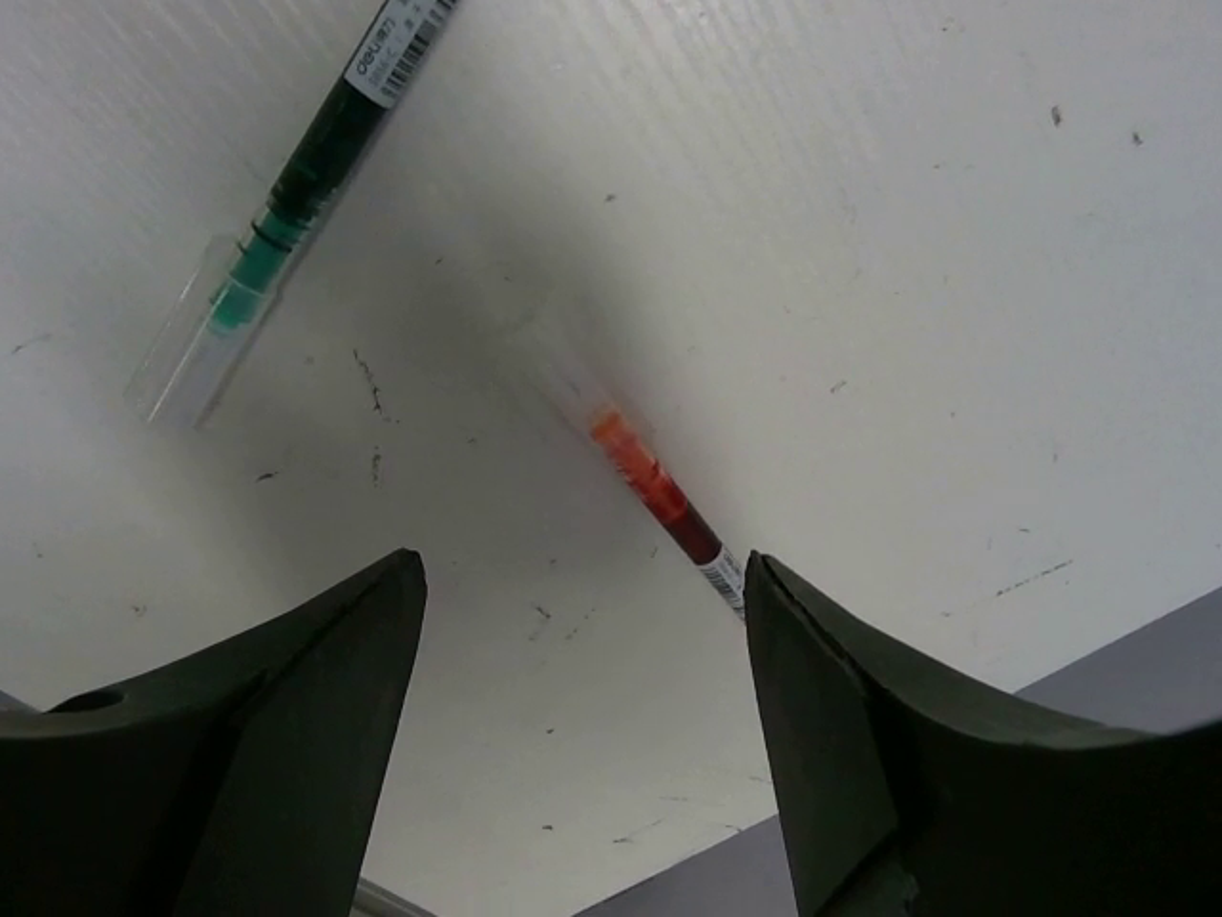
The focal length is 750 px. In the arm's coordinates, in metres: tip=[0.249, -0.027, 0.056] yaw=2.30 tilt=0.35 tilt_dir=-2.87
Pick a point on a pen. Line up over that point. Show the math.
Pen: at (218, 316)
Where the gripper would land: (557, 437)
Error right in the picture ≈ -0.070 m
Error up in the picture ≈ 0.037 m
Picture right, in the arm's axes = (cos(yaw), sin(yaw)) = (cos(2.30), sin(2.30)) = (-0.666, 0.746)
Picture up, in the arm's axes = (-sin(yaw), cos(yaw)) = (-0.746, -0.666)
Move = error right · picture right + error up · picture up = -0.070 · (-0.666, 0.746) + 0.037 · (-0.746, -0.666) = (0.019, -0.077) m
Goal = tip + move = (0.249, -0.027) + (0.019, -0.077) = (0.268, -0.104) m
Distance to move = √(0.019² + (-0.077)²) = 0.079 m
Lined up to begin with (within 0.02 m)? 0.079 ≥ 0.02, so no
